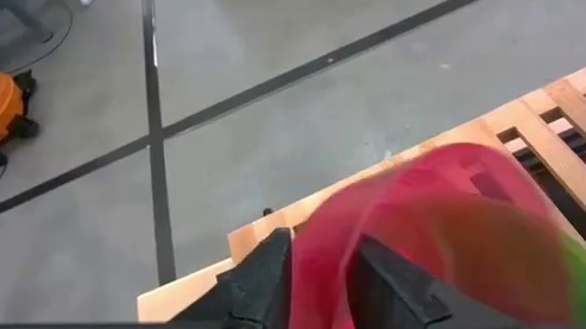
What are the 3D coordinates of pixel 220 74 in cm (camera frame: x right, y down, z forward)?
(-34.3, -42.4, 181.8)

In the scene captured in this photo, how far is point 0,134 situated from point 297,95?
1.587m

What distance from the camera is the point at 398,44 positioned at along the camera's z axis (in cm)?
157.6

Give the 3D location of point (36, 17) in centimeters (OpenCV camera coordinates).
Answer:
(-172.0, -98.6, 253.8)

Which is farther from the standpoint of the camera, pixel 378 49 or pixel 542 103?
pixel 378 49

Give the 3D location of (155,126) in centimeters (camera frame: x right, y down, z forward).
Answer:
(-64.3, -17.6, 177.9)

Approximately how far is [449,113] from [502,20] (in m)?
0.453

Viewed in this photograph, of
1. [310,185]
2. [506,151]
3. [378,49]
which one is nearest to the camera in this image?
[506,151]

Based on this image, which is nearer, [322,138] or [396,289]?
[396,289]

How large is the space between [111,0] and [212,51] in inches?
41.69

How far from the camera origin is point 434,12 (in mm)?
1600

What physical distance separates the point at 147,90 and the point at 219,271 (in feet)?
5.549

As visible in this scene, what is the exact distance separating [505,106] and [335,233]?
0.632ft

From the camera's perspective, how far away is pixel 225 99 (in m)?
1.728

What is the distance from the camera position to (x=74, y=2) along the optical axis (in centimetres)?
260.5

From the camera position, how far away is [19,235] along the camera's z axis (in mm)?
1711

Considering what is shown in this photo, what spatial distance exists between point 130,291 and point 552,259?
4.933 feet

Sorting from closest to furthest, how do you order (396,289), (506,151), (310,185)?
1. (396,289)
2. (506,151)
3. (310,185)

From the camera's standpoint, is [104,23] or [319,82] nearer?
[319,82]

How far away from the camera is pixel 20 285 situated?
1566 mm

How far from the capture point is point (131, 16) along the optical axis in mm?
2296

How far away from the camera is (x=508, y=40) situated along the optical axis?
1429 millimetres

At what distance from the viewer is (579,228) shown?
0.667ft
